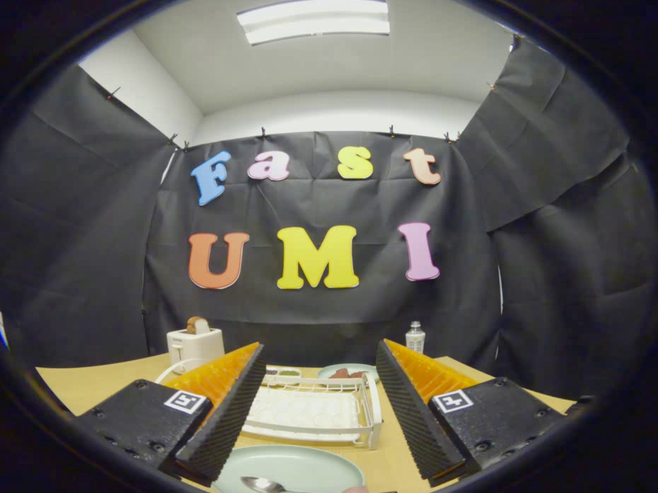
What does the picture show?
A fisheye view past two gripper jaws shows a wooden table with a toaster, a rack, plates and a bottle, in front of black curtains with colourful letters.
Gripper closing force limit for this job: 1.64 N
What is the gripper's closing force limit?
The closing force limit is 1.64 N.
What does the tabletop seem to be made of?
Light wood
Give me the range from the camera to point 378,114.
146.4 cm
